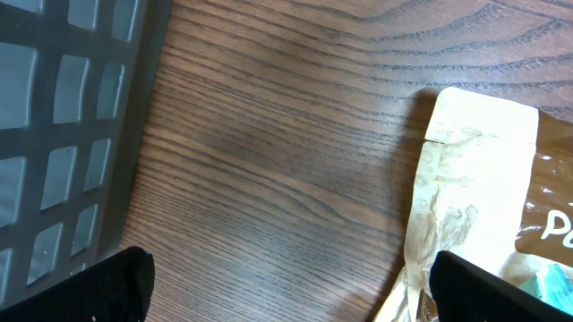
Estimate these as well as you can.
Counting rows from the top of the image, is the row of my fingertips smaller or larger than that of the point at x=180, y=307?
smaller
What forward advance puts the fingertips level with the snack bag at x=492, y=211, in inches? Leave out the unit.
1
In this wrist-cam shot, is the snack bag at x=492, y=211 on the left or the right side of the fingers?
right
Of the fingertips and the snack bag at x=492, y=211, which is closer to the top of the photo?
the snack bag at x=492, y=211
